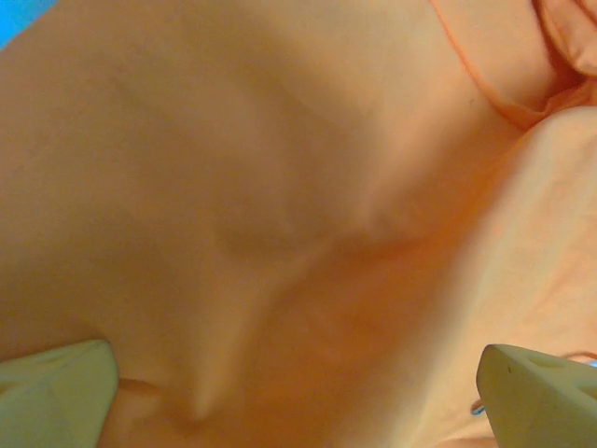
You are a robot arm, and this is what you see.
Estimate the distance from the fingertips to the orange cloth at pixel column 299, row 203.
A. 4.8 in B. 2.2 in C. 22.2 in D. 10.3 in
B. 2.2 in
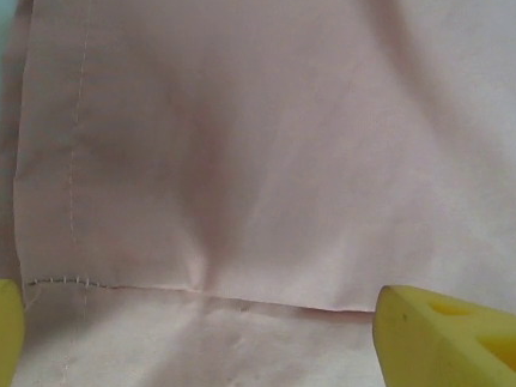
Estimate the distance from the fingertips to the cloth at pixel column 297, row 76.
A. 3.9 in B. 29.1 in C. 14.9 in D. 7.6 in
A. 3.9 in
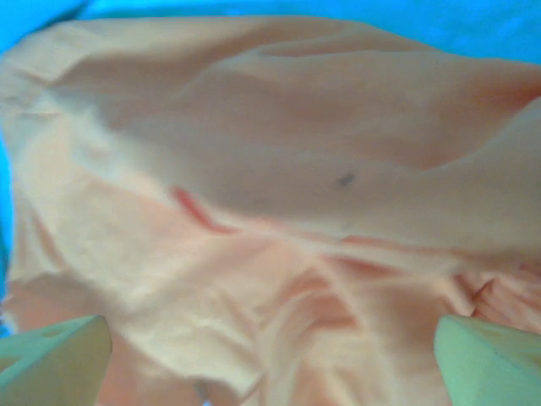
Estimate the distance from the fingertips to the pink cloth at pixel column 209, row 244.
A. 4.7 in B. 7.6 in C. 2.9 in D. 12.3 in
A. 4.7 in
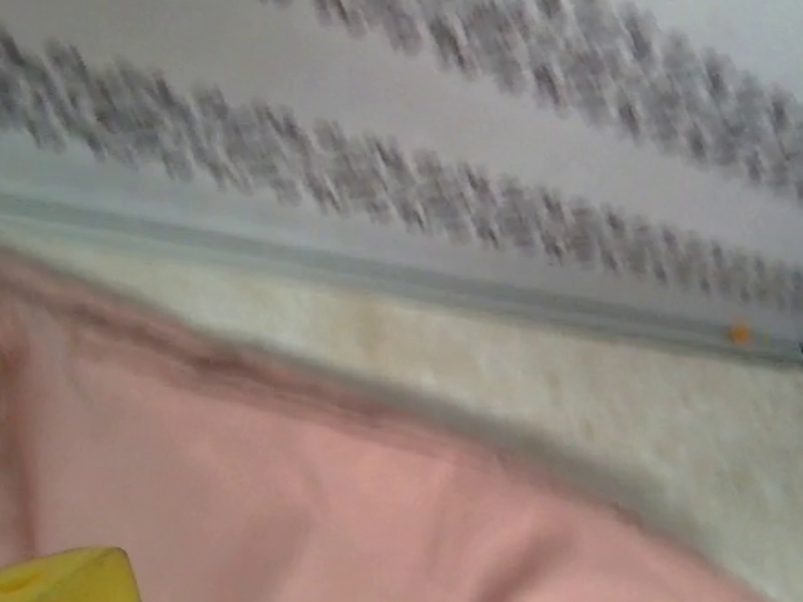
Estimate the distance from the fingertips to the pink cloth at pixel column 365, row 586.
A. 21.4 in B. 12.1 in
B. 12.1 in
